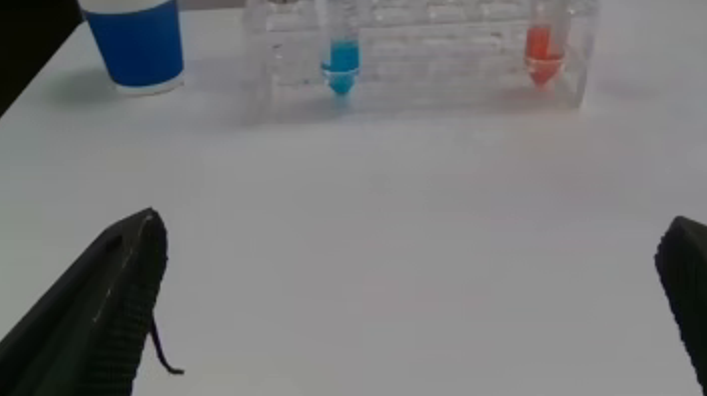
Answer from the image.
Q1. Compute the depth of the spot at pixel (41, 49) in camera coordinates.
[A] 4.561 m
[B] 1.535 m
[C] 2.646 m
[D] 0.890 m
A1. [C] 2.646 m

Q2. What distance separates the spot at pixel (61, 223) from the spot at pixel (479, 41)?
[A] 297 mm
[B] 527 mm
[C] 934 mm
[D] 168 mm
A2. [A] 297 mm

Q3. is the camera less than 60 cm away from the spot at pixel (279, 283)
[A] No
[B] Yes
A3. [B] Yes

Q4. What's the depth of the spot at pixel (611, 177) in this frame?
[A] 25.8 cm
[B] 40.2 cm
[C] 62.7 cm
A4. [B] 40.2 cm

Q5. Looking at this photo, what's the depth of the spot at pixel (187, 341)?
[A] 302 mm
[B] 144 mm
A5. [A] 302 mm

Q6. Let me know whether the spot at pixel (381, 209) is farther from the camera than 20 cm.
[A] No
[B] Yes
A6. [B] Yes

